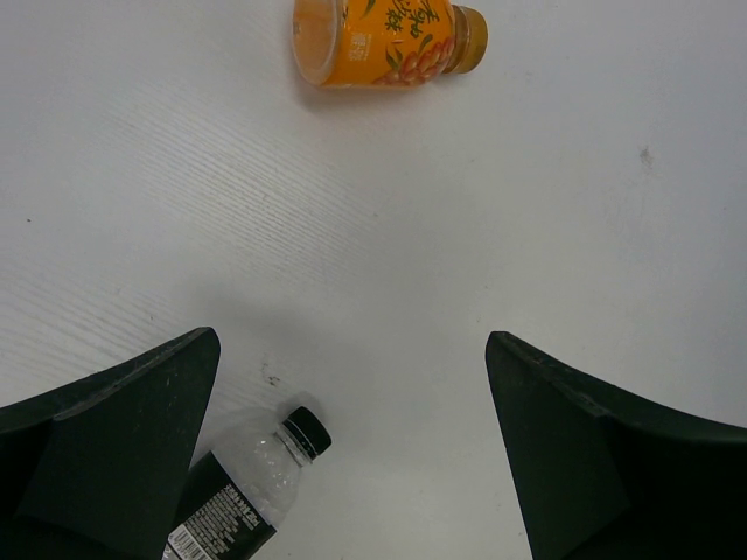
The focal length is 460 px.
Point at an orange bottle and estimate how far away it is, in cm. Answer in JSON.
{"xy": [384, 41], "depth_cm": 24.1}
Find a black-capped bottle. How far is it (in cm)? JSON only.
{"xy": [250, 484], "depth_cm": 25.1}
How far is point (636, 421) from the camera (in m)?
0.074
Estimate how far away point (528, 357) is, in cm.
11.5
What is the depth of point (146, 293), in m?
0.272
